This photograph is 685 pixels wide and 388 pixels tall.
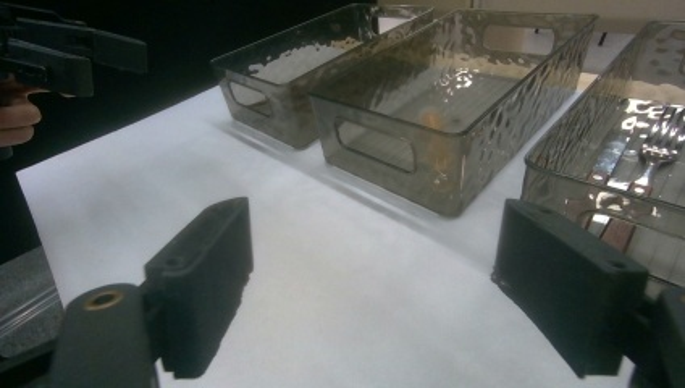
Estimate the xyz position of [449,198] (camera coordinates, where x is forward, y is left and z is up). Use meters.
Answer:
(0.259, -0.080, -0.003)

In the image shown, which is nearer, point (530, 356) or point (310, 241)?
point (530, 356)

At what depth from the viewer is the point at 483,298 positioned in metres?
0.22

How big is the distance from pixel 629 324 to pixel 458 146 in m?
0.17

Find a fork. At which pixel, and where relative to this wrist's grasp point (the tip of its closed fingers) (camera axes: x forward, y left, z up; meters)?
(656, 152), offset (0.177, -0.253, 0.041)

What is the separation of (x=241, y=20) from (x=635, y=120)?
0.79 m

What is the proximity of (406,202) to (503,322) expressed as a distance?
0.12 m

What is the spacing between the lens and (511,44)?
416 mm

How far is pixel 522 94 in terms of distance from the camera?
0.27 meters

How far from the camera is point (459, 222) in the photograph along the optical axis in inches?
10.62

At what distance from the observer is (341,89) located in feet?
1.12

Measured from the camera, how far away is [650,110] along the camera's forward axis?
1.101 feet

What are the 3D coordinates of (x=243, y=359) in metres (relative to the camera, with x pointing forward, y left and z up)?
(0.213, 0.060, -0.101)

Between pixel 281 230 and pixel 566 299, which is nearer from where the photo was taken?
pixel 566 299

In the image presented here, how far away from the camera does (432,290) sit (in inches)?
9.00

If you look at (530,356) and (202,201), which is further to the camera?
(202,201)

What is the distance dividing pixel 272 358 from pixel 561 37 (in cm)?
41.8

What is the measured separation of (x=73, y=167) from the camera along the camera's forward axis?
43.7cm
